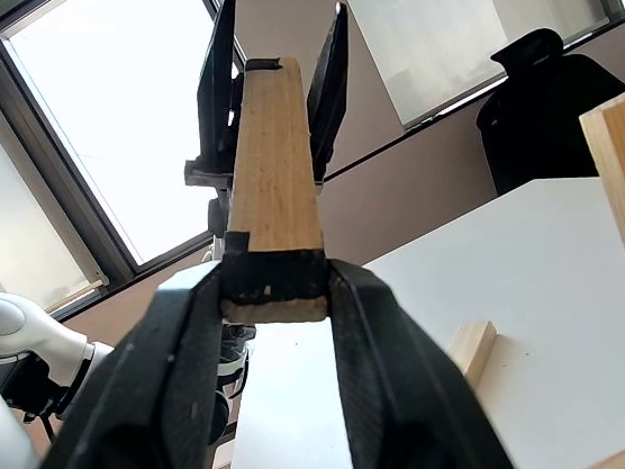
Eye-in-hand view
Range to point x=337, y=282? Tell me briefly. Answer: Along the camera's viewing axis, point x=337, y=282 is 9.0 centimetres out.
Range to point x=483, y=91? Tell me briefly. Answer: Along the camera's viewing axis, point x=483, y=91 is 147.3 centimetres out.
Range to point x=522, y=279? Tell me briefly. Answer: Along the camera's viewing axis, point x=522, y=279 is 49.3 centimetres out.
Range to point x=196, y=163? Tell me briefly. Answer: Along the camera's viewing axis, point x=196, y=163 is 17.7 centimetres out.
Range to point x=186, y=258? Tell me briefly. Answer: Along the camera's viewing axis, point x=186, y=258 is 145.1 centimetres out.
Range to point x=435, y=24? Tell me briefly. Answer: Along the camera's viewing axis, point x=435, y=24 is 150.1 centimetres out.
